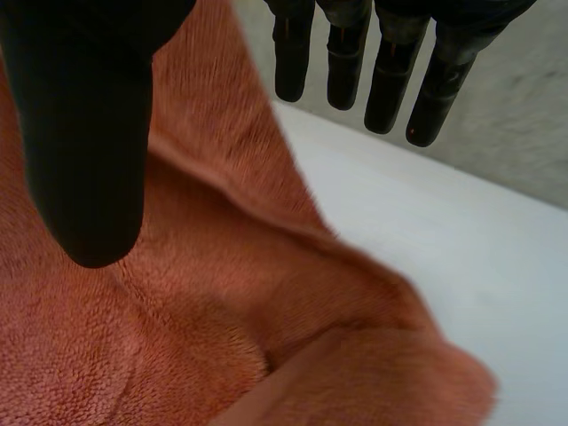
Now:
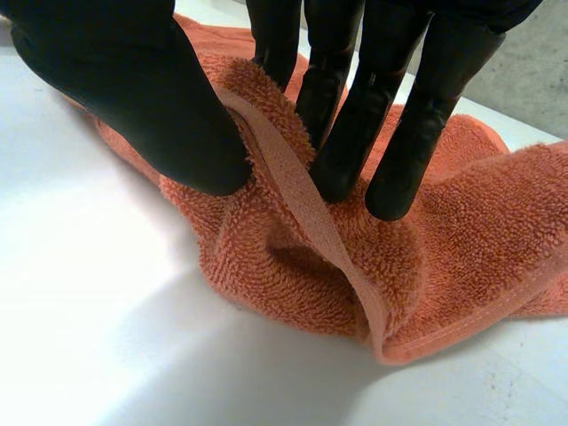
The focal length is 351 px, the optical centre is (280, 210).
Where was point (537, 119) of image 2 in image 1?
[549, 195]
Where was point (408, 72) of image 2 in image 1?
[405, 147]
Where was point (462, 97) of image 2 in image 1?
[464, 172]
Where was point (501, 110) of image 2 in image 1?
[508, 185]
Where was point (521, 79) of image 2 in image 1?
[525, 154]
